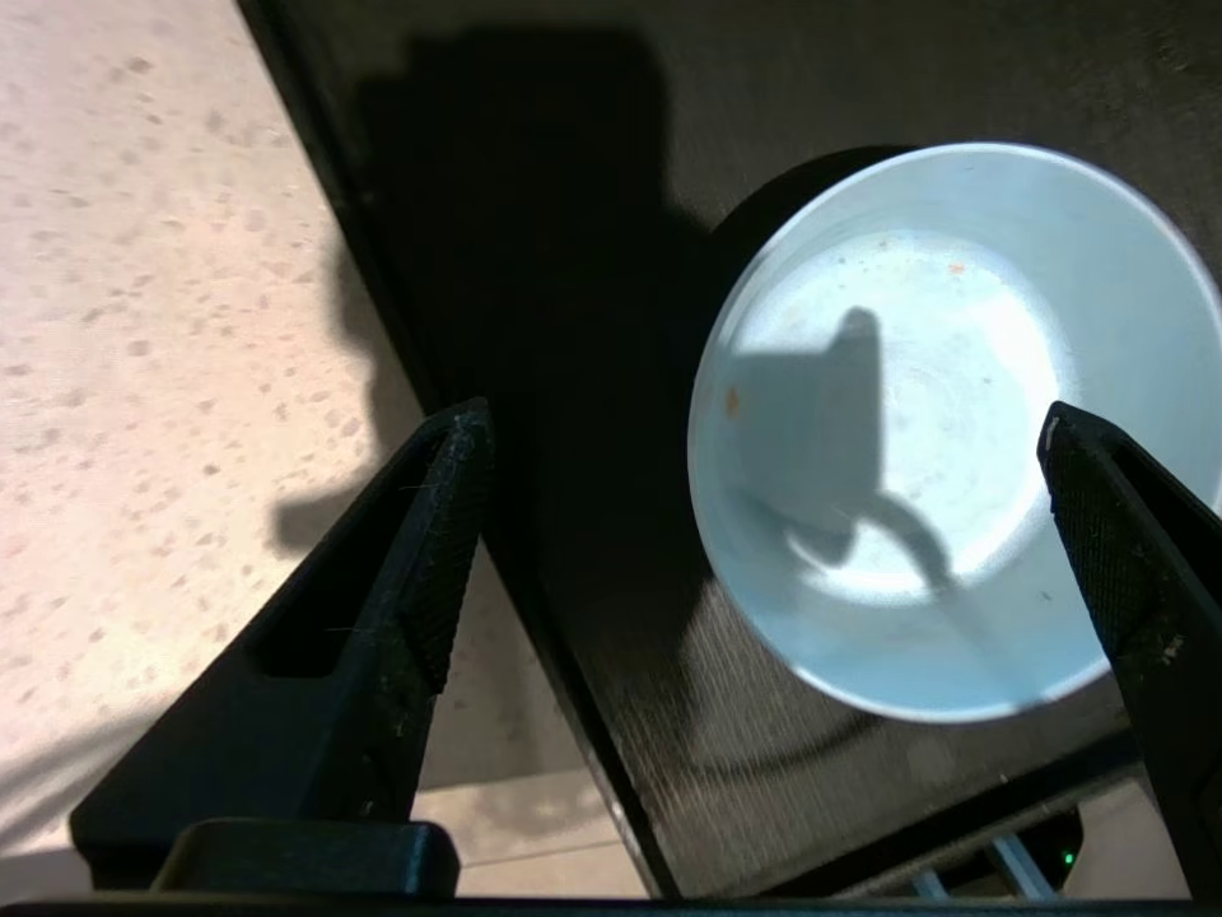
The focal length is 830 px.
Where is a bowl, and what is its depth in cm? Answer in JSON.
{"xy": [979, 284], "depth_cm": 20.3}
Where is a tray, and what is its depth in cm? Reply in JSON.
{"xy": [542, 138], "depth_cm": 19.6}
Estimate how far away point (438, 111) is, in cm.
19.1
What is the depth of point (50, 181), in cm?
18.5
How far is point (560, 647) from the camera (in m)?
0.213
